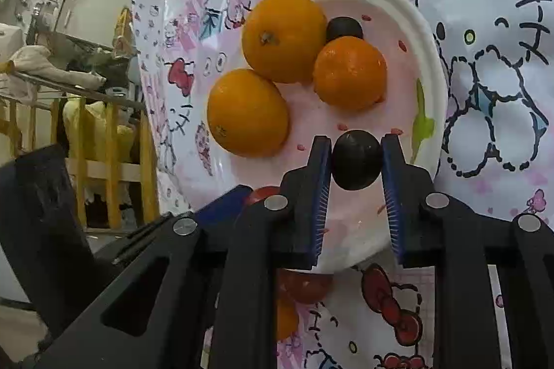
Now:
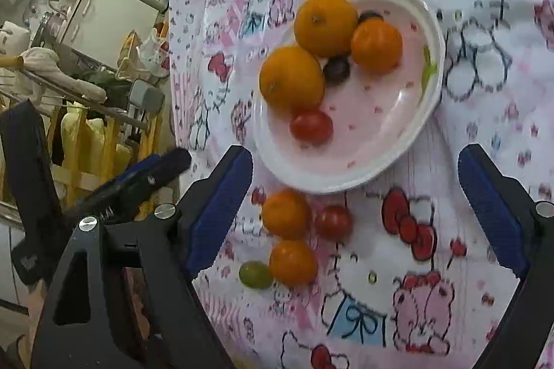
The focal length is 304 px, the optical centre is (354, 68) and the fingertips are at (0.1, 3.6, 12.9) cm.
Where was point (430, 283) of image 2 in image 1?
[412, 367]
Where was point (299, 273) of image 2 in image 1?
[279, 329]
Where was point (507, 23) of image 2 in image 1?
[544, 57]
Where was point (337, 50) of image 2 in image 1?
[300, 75]
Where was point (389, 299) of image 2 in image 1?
out of view
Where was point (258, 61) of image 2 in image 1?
[214, 77]
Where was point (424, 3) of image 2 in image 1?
[417, 11]
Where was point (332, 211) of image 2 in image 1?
[305, 279]
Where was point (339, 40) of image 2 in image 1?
[299, 63]
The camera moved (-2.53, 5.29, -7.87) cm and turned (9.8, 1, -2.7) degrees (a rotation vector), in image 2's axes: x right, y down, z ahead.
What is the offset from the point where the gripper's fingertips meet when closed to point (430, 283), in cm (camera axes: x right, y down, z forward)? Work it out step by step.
Match in image 1: (412, 367)
Lens distortion: too large to triangulate
Depth by eye ≈ 15.8 cm
Right of the camera ≈ 4.9 cm
Down from the camera ≈ 14.0 cm
Offset = (right, down, depth) − fingertips = (4.9, 14.0, 15.8) − (0.1, 3.6, 12.9) = (4.8, 10.4, 2.9) cm
If I closed now, would that point be between the fingertips? no
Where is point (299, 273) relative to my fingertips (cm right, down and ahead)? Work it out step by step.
Match in image 1: (279, 329)
Lens distortion: too large to triangulate
Depth by eye ≈ 19.7 cm
Right of the camera ≈ -4.4 cm
Down from the camera ≈ 16.1 cm
Offset = (right, down, depth) − fingertips = (-4.4, 16.1, 19.7) − (0.1, 3.6, 12.9) = (-4.5, 12.5, 6.8) cm
If I closed now, would that point be between the fingertips? no
